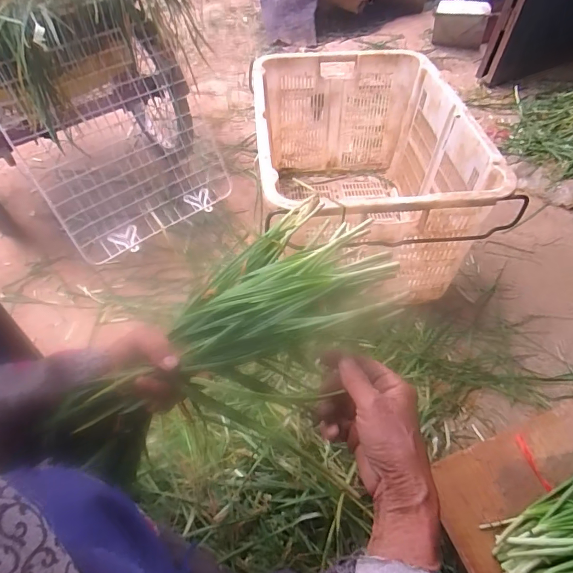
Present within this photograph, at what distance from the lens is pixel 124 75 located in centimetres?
103.4

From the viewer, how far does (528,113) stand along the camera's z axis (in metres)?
1.741

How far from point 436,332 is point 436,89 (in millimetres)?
652

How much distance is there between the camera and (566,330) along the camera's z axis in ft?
3.458

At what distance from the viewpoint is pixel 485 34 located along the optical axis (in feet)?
7.044

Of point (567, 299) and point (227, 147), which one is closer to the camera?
point (567, 299)

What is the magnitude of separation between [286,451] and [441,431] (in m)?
0.340

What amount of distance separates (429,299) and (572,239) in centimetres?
58.1

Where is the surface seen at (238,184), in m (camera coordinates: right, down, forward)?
(-0.166, -0.351, 1.458)

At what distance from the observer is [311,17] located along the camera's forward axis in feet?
7.310

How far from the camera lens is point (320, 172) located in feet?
4.834

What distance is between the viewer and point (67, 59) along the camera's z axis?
929 millimetres

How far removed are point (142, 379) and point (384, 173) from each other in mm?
1231

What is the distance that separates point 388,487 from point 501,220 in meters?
0.685

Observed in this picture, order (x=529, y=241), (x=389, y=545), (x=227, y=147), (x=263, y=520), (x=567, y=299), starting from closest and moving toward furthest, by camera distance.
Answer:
1. (x=389, y=545)
2. (x=263, y=520)
3. (x=567, y=299)
4. (x=529, y=241)
5. (x=227, y=147)

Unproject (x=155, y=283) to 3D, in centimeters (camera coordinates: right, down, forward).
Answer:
(-36.6, -0.8, 118.6)

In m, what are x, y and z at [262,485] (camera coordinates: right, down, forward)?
(-0.038, 0.313, 0.670)

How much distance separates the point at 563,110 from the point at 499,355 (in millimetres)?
1225

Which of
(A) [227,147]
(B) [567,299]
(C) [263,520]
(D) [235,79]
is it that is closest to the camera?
(C) [263,520]

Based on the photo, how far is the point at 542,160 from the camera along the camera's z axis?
61.05 inches

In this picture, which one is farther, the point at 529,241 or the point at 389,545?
the point at 529,241

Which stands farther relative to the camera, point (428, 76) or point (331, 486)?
point (428, 76)

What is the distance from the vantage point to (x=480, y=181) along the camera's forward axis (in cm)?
90.5
